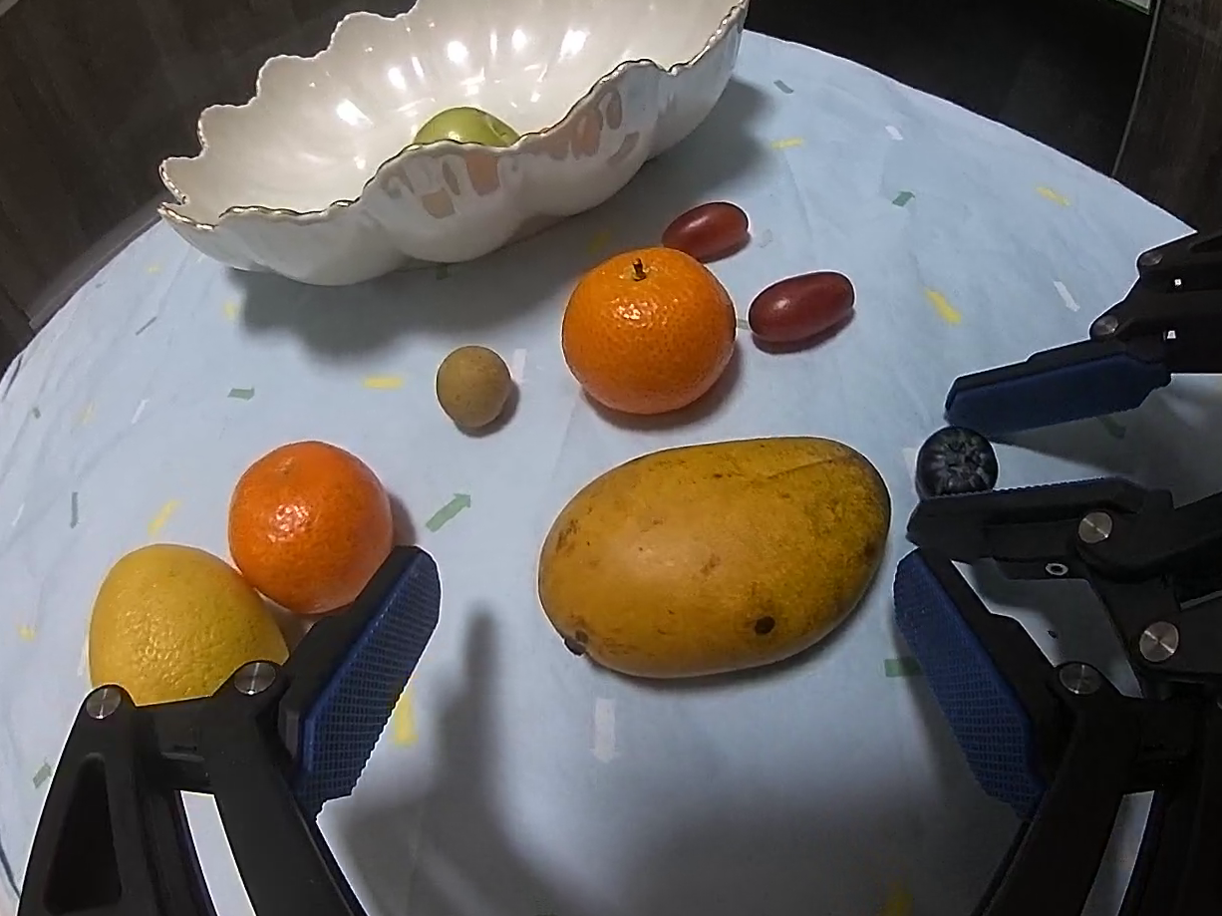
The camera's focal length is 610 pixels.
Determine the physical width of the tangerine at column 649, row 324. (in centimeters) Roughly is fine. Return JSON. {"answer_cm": 4}
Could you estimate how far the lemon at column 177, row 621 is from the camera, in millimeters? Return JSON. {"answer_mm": 89}
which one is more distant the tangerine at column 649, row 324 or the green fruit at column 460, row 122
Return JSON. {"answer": "green fruit"}
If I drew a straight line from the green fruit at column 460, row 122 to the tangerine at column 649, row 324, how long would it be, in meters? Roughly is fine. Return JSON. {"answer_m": 0.11}
